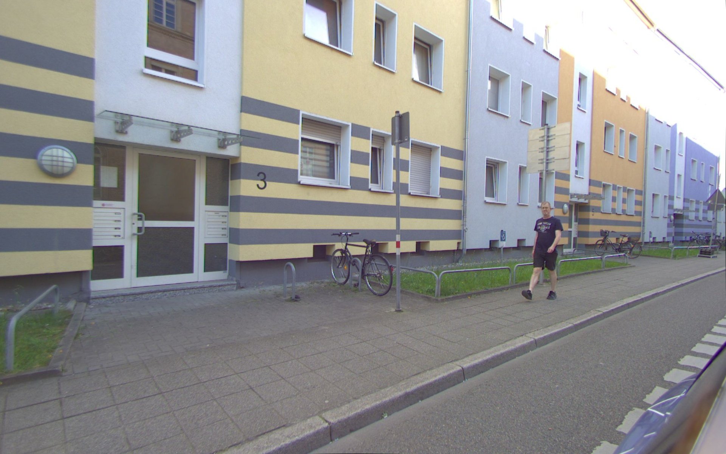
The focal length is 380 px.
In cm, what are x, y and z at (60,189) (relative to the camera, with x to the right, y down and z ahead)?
(-389, -42, 490)

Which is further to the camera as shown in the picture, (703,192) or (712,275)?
(703,192)

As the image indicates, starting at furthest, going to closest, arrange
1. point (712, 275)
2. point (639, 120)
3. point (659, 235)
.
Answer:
1. point (659, 235)
2. point (639, 120)
3. point (712, 275)

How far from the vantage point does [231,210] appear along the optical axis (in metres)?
6.80

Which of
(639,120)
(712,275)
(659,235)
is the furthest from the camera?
(659,235)

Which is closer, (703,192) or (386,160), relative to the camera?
(386,160)

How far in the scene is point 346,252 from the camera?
7.42m

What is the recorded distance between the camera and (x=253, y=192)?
6.68m

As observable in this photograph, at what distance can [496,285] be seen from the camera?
7.64 m

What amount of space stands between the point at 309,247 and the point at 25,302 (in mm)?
4276

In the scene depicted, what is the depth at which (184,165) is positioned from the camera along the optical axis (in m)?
7.60

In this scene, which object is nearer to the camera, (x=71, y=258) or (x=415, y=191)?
(x=71, y=258)

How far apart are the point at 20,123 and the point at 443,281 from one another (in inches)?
267

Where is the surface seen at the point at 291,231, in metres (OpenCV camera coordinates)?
(-1.28, 0.16, 7.18)

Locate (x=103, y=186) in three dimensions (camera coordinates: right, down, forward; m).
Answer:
(-3.78, -0.51, 5.56)

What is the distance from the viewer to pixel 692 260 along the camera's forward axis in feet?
48.5

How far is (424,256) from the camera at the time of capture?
10.1 metres

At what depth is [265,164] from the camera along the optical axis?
6789 mm

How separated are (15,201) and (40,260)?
2.47 feet

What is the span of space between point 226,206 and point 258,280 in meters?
1.42

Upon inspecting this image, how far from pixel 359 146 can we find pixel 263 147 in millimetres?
2295

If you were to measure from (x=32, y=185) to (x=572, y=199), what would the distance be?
17547mm

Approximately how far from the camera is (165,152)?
6.12m
